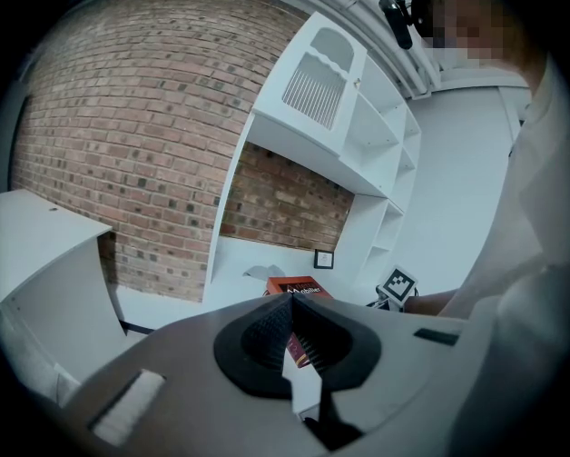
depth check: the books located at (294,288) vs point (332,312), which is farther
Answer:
books located at (294,288)
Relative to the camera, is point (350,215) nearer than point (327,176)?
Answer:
No
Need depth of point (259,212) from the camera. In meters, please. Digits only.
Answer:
0.692
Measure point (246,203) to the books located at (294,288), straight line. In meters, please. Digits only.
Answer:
0.454
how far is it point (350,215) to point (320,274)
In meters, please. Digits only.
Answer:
0.406
